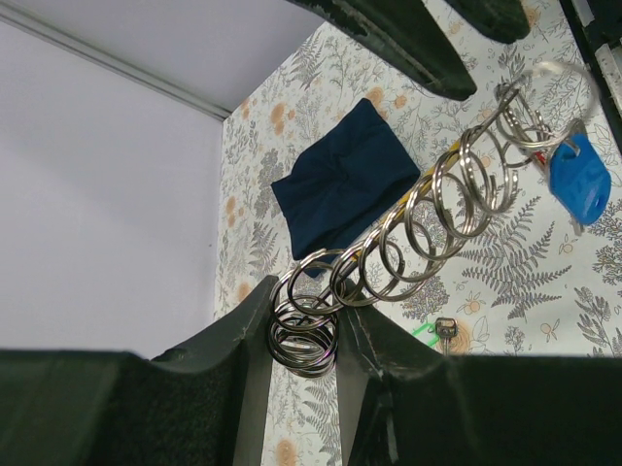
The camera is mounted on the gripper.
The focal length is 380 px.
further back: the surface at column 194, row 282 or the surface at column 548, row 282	the surface at column 194, row 282
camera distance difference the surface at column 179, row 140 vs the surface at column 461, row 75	80cm
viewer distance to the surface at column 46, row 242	64cm
